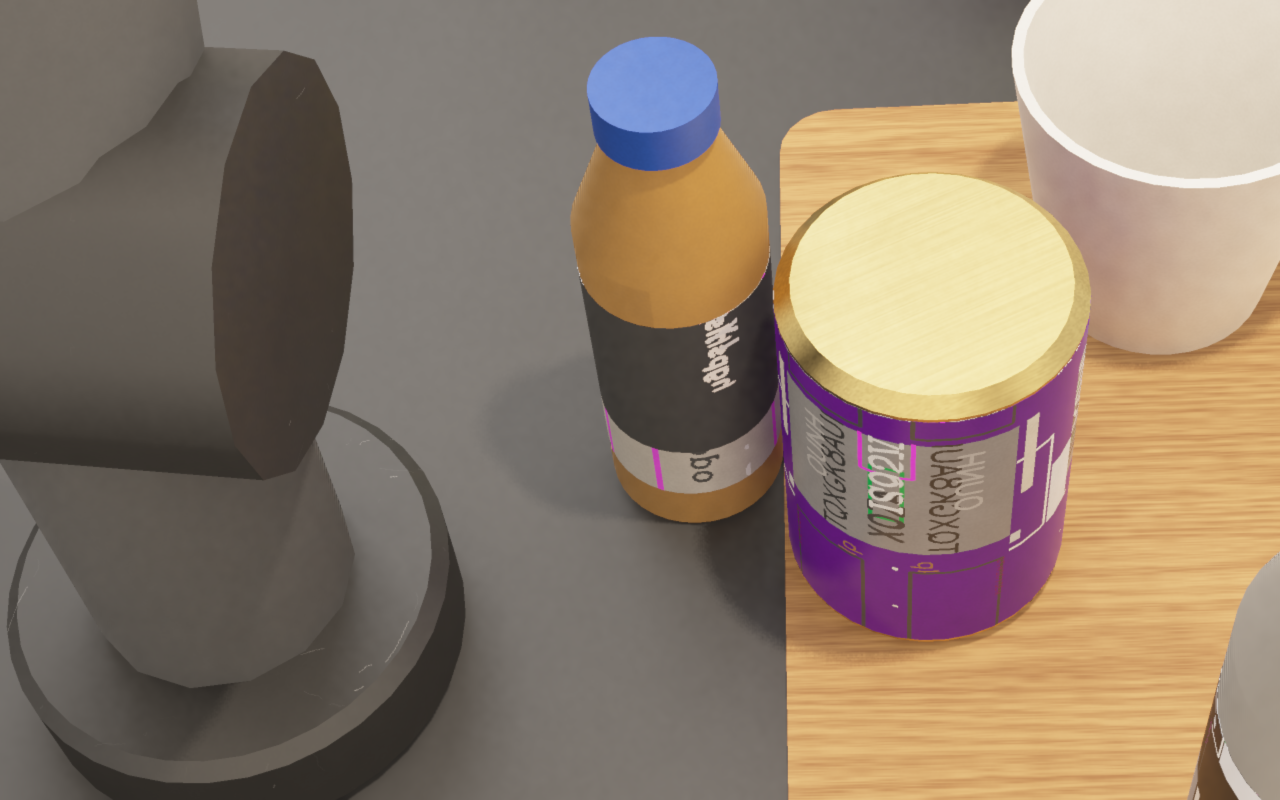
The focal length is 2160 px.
The z-distance from the camera to the cup @ column 1157, row 121 is 634 millimeters.
Measured from the camera, the bottle @ column 677, row 287 is 516 millimeters away.
The can @ column 929, row 400 lies at roughly 485 millimeters from the camera.
The distance between the lens and point column 1242, row 645 is 407 millimeters.
As the crow flies, the bottle @ column 677, row 287 to the cup @ column 1157, row 121 is 193 millimeters.
The z-distance from the camera to point column 1202, row 8 is 603 millimeters.
Point column 1195, row 151 sits deeper in the scene than point column 1202, row 768, by 189 millimeters.
